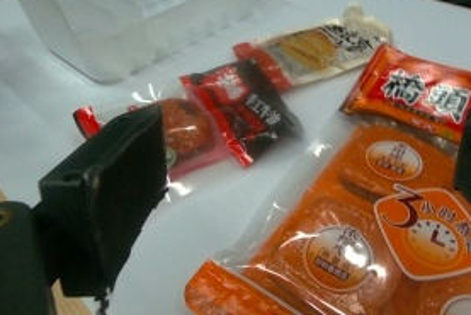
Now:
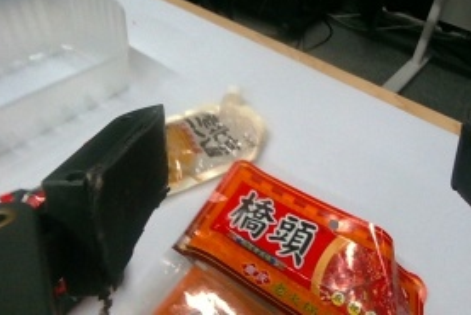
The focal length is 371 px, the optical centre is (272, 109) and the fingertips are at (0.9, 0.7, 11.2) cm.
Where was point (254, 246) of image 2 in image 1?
[411, 109]
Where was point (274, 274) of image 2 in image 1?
[438, 126]
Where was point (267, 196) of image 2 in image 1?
[415, 72]
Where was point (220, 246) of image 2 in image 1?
[382, 107]
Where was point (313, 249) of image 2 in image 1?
[469, 108]
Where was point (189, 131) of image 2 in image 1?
[324, 34]
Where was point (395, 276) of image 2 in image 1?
out of view
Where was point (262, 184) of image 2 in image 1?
[408, 64]
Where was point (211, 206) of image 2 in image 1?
[363, 82]
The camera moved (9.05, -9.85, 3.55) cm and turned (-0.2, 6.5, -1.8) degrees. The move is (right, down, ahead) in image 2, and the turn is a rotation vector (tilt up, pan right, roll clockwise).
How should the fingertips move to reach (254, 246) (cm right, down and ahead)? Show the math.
Match in image 1: (411, 109)
Lens distortion: small
With the camera's turn undone = (411, 109) rotated by (0.2, -6.5, 1.8) degrees = (365, 111)
Disparity in y = 111 − 246 = -135 px
Pixels from centre = 111 − 109 = 2 px
Depth = (focal length × move down − pixels from centre × move ahead) / disparity = (371 × (-9.85) − 2 × 3.55) / (-135) = (-3654.35 − 7.1) / (-135) = -3661.45 / (-135) = 27.1 cm
Right of the camera = (x − centre x) × depth / focal length = (254 − 272) × 27.1 / 371 = -1.3 cm
Down from the camera = (y − centre y) × depth / focal length = (246 − 109) × 27.1 / 371 = 10.0 cm
Offset = (right, down, depth) − fingertips = (-1.3, 10.0, 27.1) − (0.9, 0.7, 11.2) = (-2.2, 9.3, 15.9) cm
Would the fingertips close on that exact spot? no
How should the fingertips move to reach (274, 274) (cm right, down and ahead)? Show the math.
Match in image 1: (438, 126)
Lens distortion: small
With the camera's turn undone = (438, 126) rotated by (0.2, -6.5, 1.8) degrees = (389, 128)
Disparity in y = 128 − 274 = -146 px
Pixels from centre = 128 − 109 = 19 px
Depth = (focal length × move down − pixels from centre × move ahead) / disparity = (371 × (-9.85) − 19 × 3.55) / (-146) = (-3654.35 − 67.45) / (-146) = -3721.8 / (-146) = 25.5 cm
Right of the camera = (x − centre x) × depth / focal length = (274 − 272) × 25.5 / 371 = 0.1 cm
Down from the camera = (y − centre y) × depth / focal length = (274 − 109) × 25.5 / 371 = 11.3 cm
Offset = (right, down, depth) − fingertips = (0.1, 11.3, 25.5) − (0.9, 0.7, 11.2) = (-0.8, 10.6, 14.3) cm
Would the fingertips close on that exact spot? no
